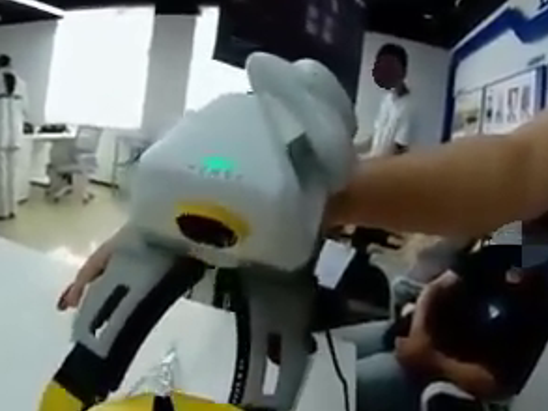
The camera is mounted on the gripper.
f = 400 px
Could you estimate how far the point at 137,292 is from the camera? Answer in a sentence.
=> In this image, the depth of the point at 137,292 is roughly 0.17 m.
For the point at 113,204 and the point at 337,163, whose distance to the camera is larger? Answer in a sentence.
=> Depth comparison of the point at 113,204 and the point at 337,163: the farther is the point at 113,204.
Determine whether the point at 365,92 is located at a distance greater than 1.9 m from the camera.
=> Yes.
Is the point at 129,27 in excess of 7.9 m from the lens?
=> No.
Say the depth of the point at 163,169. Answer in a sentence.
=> Relative to the camera, the point at 163,169 sits at a depth of 0.12 m.
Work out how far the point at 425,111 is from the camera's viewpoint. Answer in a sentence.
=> The depth of the point at 425,111 is 4.30 m.
